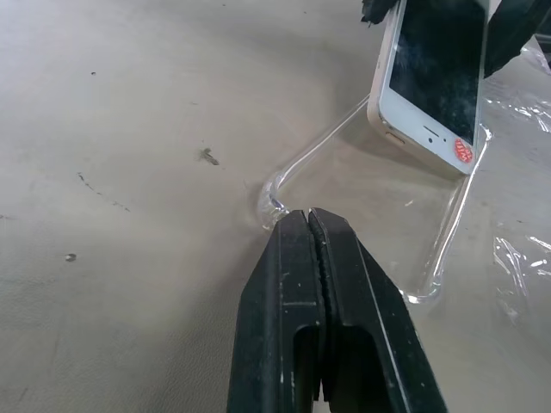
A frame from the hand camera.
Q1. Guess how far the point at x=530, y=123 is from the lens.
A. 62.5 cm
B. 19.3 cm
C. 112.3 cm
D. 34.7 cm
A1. B

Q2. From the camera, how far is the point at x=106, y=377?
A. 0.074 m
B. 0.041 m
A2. A

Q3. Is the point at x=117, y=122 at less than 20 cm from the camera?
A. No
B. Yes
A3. B

